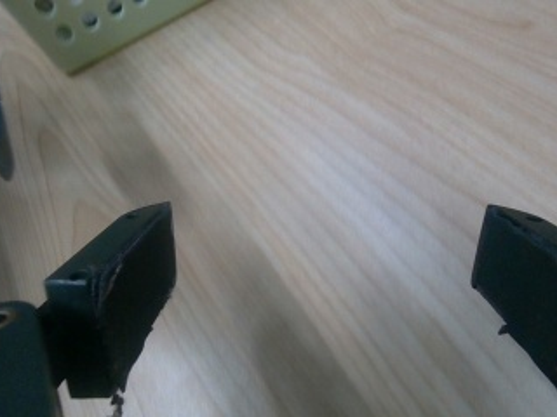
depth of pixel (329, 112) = 17.4 cm
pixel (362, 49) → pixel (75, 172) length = 15.3 cm
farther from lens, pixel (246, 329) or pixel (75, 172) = pixel (75, 172)
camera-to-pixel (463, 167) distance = 14.8 cm
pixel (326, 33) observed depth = 20.3 cm
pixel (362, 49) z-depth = 19.3 cm
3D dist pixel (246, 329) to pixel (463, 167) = 10.4 cm
